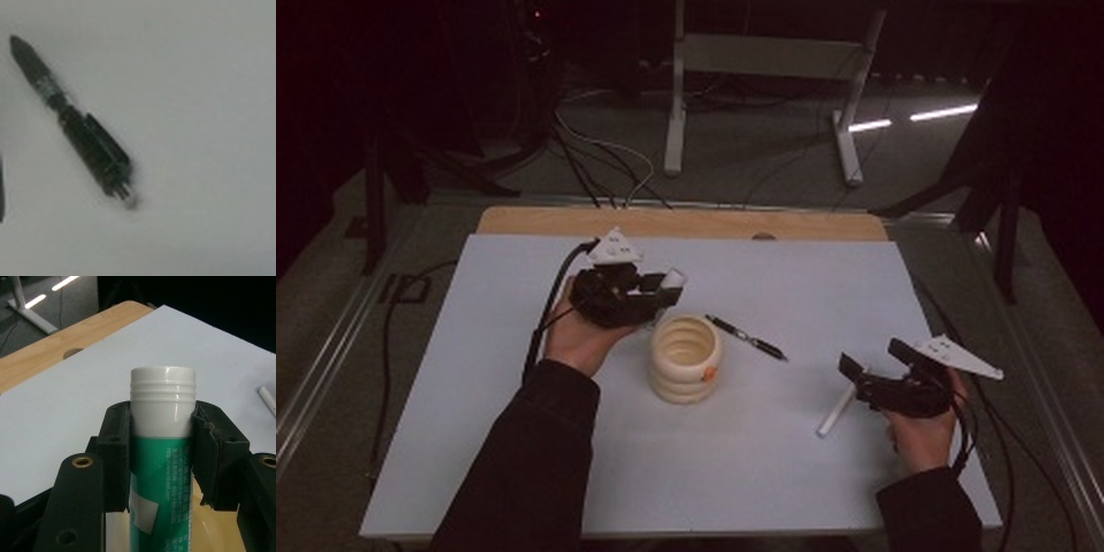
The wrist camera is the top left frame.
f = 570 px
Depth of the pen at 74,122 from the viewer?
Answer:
252 mm
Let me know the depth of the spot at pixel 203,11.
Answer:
297 mm
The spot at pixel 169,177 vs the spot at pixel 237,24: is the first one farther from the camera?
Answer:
no
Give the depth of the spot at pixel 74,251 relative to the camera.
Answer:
215 mm
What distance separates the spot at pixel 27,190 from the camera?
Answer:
245 mm
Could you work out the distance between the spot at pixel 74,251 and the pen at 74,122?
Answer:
60 mm
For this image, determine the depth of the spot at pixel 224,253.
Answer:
194 mm
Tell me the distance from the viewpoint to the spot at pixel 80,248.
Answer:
216 mm
